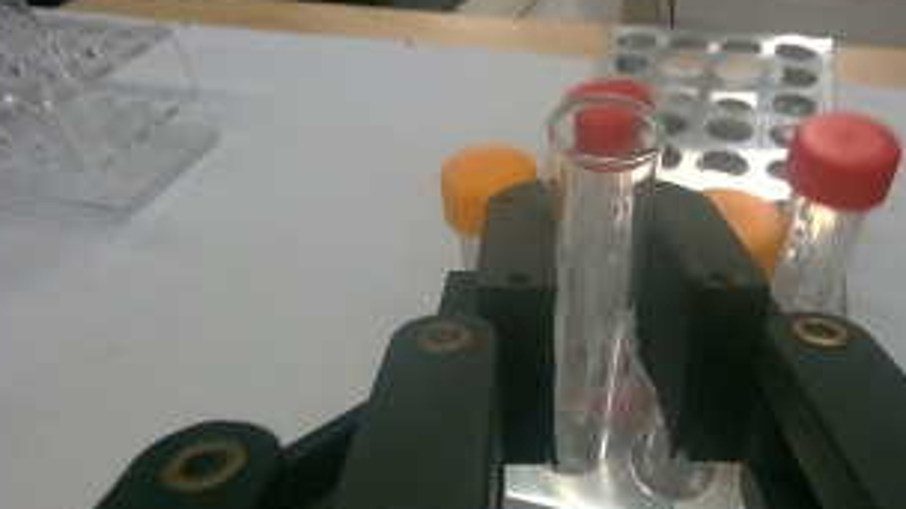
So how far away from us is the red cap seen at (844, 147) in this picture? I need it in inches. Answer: 5 inches
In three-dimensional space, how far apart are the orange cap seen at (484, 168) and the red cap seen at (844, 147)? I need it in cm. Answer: 7 centimetres
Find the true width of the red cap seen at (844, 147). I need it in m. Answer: 0.02 metres
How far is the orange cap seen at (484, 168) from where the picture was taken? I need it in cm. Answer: 14 centimetres
